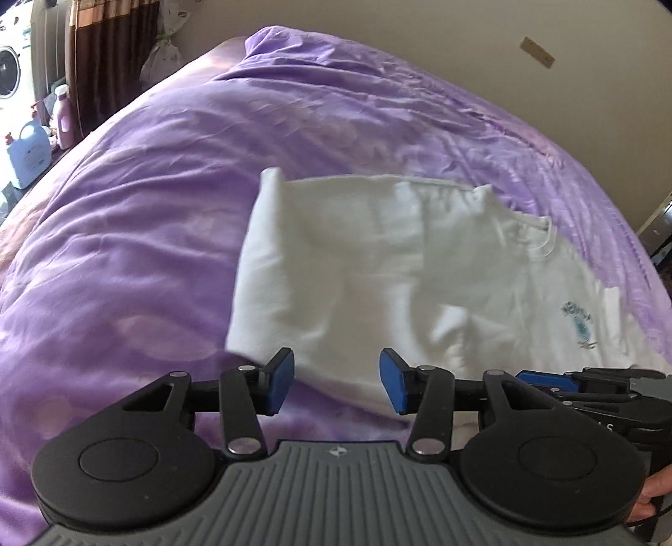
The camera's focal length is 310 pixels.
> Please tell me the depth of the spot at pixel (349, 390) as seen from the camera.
17.7cm
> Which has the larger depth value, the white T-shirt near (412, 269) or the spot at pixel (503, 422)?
the white T-shirt near (412, 269)
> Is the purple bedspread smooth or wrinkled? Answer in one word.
Wrinkled
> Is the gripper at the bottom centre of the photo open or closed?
It is open.
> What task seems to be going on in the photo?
A white shirt is being folded on a bed using grippers.
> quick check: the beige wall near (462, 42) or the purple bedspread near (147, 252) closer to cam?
the purple bedspread
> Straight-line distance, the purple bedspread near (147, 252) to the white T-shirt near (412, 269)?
23.8cm
